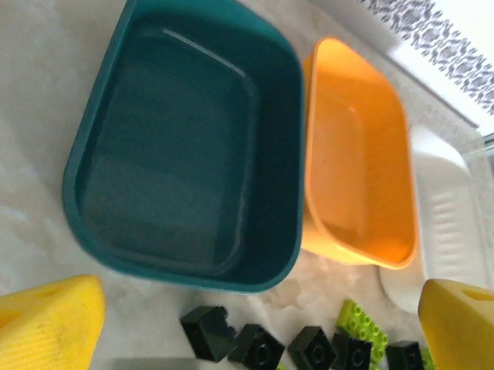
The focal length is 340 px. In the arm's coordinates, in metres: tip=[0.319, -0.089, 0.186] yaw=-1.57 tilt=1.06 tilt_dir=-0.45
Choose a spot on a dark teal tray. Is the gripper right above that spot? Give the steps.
Dark teal tray: at (184, 173)
Going straight down, the gripper lands at: (100, 314)
Gap right in the picture ≈ 0.044 m
Gap up in the picture ≈ 0.111 m
Picture right, in the arm's axes = (cos(yaw), sin(yaw)) = (cos(-1.57), sin(-1.57)) = (0.001, -1.000)
Picture up, in the arm's axes = (-sin(yaw), cos(yaw)) = (1.000, 0.001)
Move = gap right · picture right + gap up · picture up = 0.044 · (0.001, -1.000) + 0.111 · (1.000, 0.001) = (0.111, -0.044) m
New position = tip + move = (0.319, -0.089) + (0.111, -0.044) = (0.430, -0.133) m
Distance to move = √(0.111² + (-0.044)²) = 0.119 m
Lined up (within 0.02 m)? 0.119 ≥ 0.02, so no
